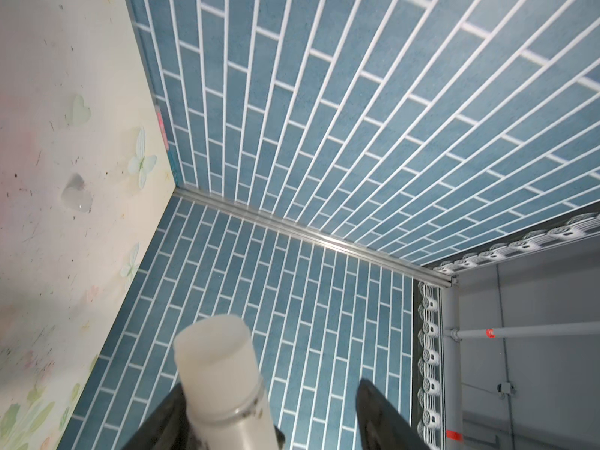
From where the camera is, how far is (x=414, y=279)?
0.90 metres

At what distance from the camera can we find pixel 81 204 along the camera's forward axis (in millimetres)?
338

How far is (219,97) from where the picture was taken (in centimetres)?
48.2

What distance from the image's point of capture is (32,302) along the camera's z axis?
28.6cm

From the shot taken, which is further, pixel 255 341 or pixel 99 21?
pixel 255 341

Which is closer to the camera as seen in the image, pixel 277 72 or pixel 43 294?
pixel 43 294

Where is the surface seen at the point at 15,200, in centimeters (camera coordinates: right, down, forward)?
(-30.4, -2.6, 23.9)

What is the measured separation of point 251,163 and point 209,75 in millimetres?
204

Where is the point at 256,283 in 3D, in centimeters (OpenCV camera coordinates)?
(-13.3, 16.6, 72.5)

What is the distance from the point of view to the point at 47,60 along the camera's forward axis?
246 mm

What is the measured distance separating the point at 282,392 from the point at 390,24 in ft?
2.38

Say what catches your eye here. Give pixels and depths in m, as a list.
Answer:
- tube (220, 374): 0.064 m

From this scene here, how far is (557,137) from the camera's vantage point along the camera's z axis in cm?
44.0

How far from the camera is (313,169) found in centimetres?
59.6

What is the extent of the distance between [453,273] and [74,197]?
101.8cm

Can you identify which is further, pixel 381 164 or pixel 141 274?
pixel 141 274

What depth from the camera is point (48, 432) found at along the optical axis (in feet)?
1.24

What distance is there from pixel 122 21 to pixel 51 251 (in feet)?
1.01
